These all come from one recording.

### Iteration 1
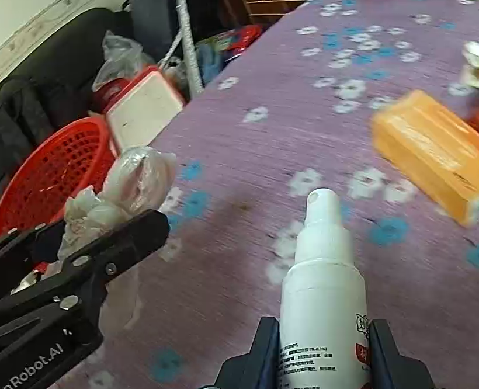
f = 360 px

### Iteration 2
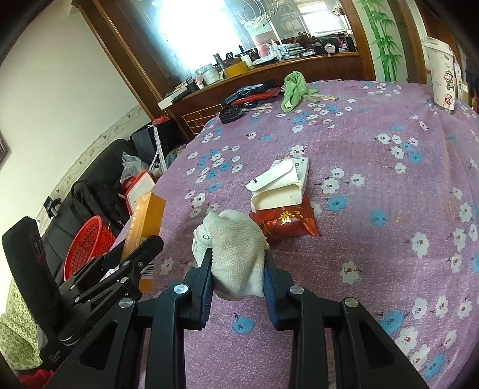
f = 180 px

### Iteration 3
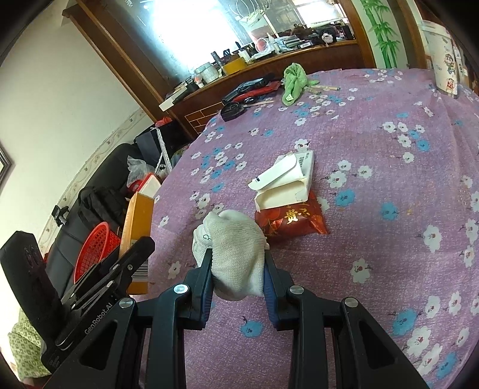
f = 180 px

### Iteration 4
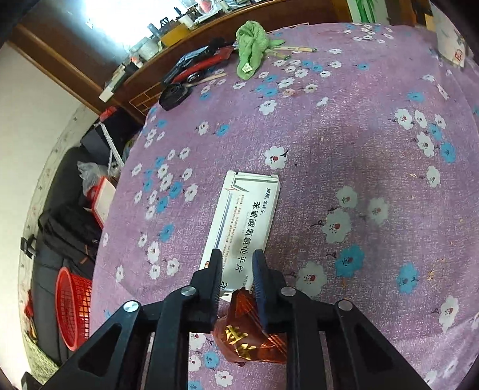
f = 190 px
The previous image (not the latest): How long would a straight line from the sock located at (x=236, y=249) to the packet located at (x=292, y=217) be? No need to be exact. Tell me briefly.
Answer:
Around 7 centimeters.
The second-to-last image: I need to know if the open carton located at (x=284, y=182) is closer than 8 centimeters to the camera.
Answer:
No.
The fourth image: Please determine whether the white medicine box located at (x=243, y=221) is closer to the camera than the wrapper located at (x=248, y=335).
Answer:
No.
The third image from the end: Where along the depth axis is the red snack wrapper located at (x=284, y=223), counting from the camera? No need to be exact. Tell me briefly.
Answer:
16 centimeters or so.
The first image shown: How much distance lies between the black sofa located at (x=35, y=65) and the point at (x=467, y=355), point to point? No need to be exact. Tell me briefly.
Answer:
About 144 centimeters.
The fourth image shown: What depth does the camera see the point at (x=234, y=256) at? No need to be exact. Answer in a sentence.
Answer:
The depth is 15 centimeters.
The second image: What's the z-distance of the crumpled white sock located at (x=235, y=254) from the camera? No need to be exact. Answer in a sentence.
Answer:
The depth is 10 centimeters.
